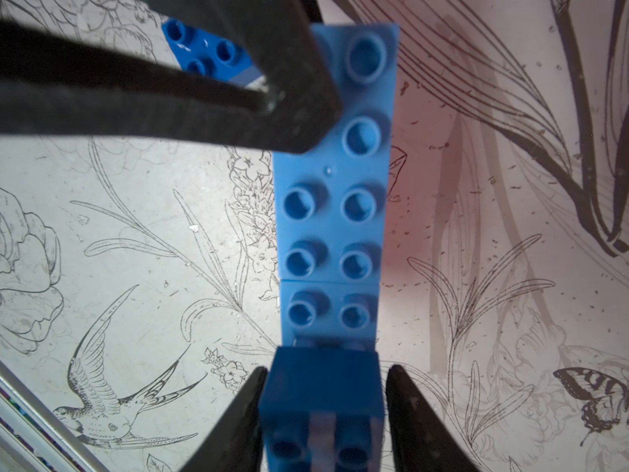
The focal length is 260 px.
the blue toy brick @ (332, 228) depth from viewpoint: 74 millimetres
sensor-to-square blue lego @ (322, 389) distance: 70 millimetres
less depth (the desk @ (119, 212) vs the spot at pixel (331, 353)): the spot at pixel (331, 353)
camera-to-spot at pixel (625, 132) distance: 120 millimetres
